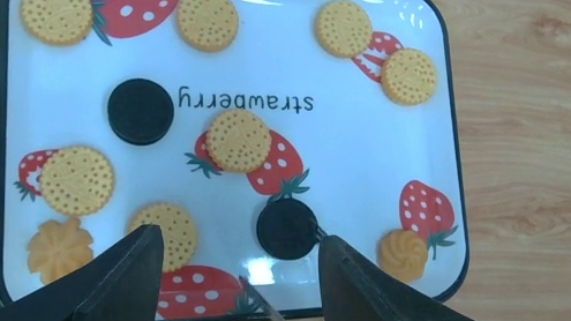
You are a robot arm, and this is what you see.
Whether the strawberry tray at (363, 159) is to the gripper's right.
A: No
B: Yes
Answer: B
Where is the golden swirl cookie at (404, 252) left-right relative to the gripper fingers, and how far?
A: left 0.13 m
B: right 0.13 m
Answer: B
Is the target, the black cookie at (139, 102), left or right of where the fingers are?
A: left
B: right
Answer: A
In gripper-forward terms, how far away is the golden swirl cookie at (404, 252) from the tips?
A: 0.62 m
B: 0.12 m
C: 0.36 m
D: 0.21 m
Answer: B
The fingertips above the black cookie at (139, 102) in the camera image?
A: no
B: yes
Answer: A
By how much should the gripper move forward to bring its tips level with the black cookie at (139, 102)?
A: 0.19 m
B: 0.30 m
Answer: A
